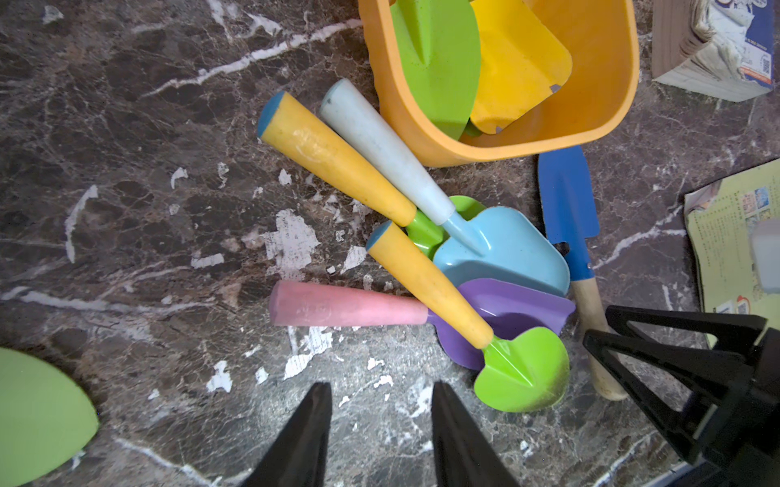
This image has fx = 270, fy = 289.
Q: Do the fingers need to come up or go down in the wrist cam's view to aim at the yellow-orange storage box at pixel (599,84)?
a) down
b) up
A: b) up
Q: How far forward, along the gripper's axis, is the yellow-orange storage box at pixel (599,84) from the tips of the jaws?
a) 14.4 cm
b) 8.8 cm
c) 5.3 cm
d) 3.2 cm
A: a) 14.4 cm
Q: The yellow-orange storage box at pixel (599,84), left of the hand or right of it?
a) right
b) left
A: a) right
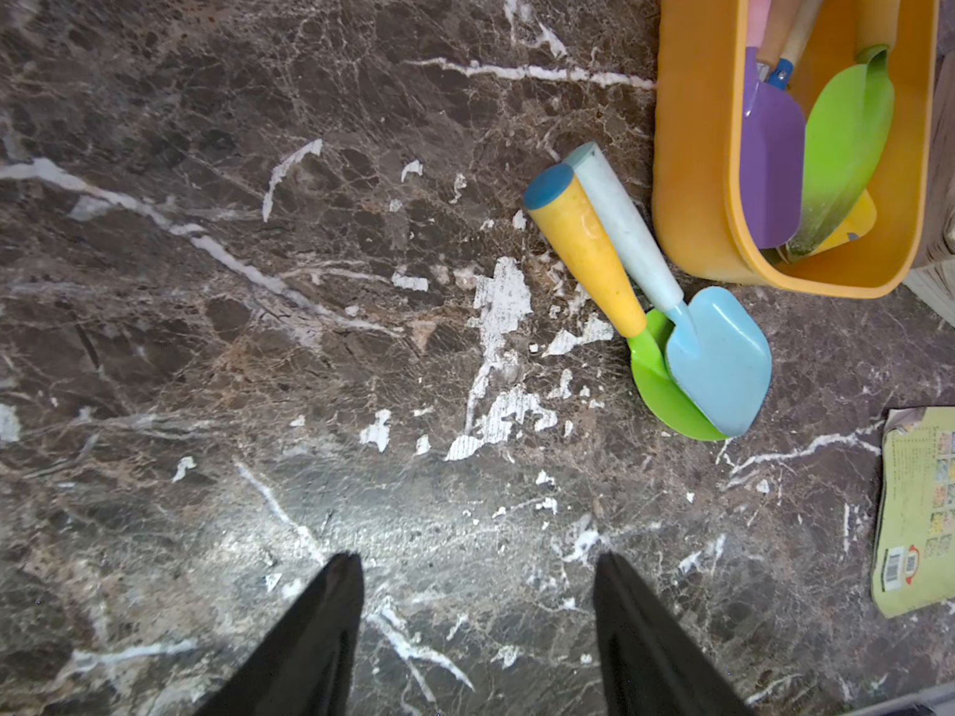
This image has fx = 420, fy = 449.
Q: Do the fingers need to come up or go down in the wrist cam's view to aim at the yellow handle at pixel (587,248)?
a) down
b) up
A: b) up
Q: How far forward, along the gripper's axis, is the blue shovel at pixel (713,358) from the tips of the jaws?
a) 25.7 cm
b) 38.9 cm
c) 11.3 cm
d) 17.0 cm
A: d) 17.0 cm
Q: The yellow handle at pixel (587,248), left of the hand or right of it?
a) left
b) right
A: b) right
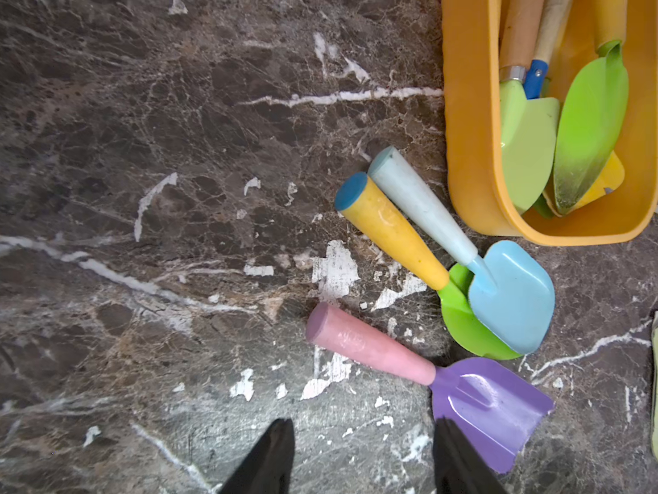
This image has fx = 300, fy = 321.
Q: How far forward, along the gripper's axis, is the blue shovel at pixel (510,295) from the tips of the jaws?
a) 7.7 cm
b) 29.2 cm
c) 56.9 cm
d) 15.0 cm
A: d) 15.0 cm
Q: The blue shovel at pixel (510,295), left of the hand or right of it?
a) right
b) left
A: a) right
